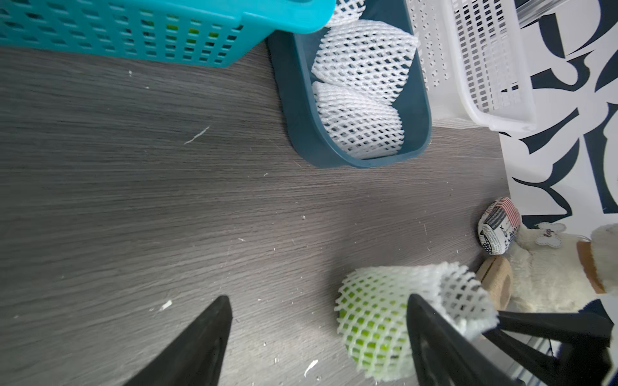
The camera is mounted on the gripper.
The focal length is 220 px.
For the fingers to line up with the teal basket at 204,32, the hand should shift 0.064 m left.
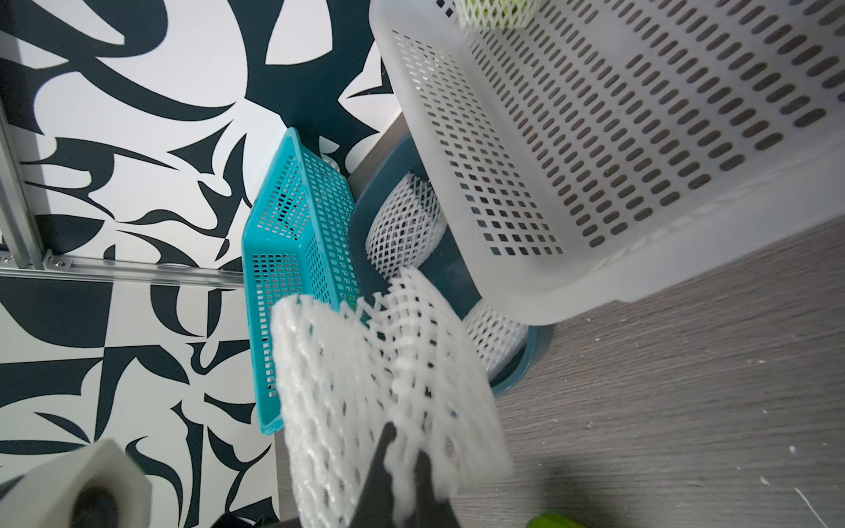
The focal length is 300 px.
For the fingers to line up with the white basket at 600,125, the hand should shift 0.145 m right.
